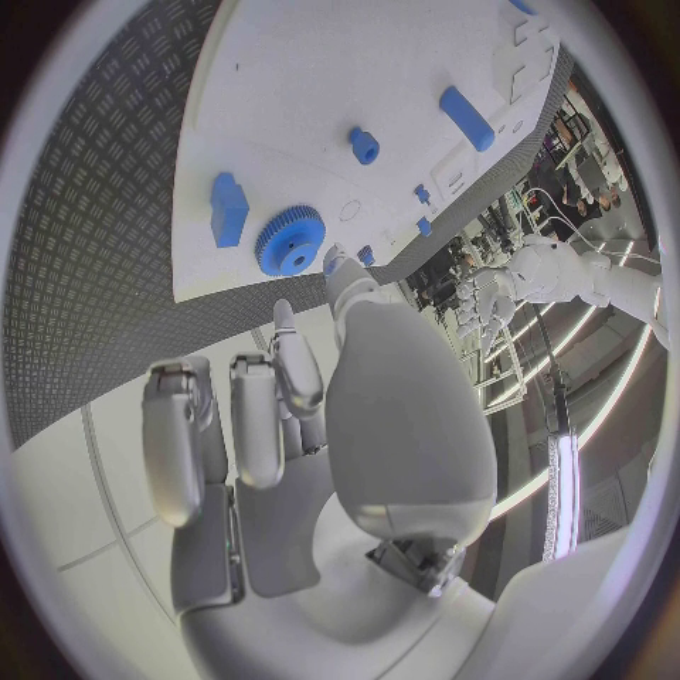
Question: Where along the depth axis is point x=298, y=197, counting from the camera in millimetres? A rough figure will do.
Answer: 121

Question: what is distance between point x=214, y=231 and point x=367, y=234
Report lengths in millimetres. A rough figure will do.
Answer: 198

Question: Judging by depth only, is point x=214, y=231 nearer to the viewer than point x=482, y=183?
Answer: Yes

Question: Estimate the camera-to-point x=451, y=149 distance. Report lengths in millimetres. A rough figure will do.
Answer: 145

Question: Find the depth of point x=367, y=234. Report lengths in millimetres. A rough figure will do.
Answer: 233

